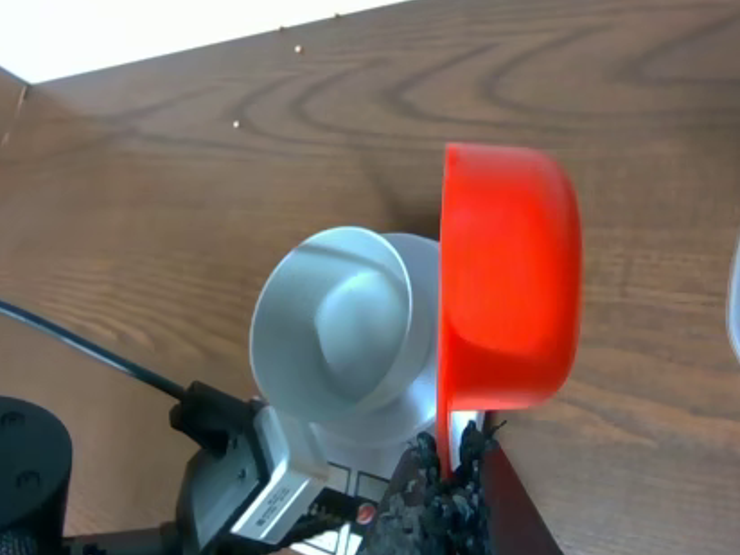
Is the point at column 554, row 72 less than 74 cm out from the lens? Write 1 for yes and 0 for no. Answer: 1
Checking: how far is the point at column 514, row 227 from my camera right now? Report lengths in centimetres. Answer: 9.0 cm.
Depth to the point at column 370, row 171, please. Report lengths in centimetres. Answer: 48.8 cm.
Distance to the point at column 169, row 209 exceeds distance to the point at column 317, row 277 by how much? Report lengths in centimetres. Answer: 23.9 cm.
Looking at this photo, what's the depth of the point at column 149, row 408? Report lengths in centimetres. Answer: 54.5 cm.
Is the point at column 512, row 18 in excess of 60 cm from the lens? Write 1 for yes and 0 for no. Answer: 0
